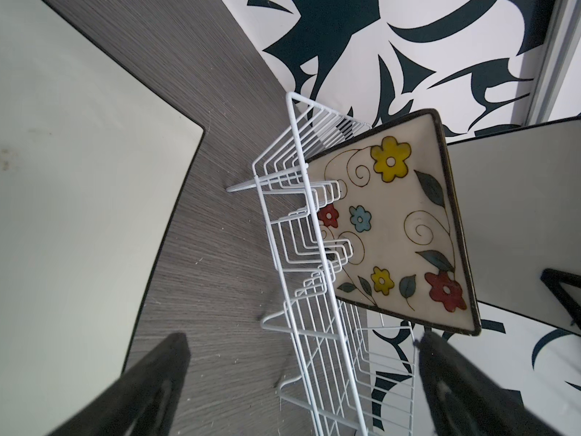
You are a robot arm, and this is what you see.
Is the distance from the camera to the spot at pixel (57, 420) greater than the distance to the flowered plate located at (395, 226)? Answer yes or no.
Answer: no
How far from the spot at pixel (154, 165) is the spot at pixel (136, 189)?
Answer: 0.023 metres
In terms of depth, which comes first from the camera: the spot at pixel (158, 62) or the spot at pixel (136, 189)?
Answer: the spot at pixel (136, 189)
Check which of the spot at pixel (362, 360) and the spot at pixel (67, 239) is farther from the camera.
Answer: the spot at pixel (362, 360)
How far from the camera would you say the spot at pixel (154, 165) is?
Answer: 0.201 metres
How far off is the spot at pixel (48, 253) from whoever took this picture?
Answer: 0.149 metres
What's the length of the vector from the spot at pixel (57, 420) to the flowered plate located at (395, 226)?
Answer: 0.302 metres
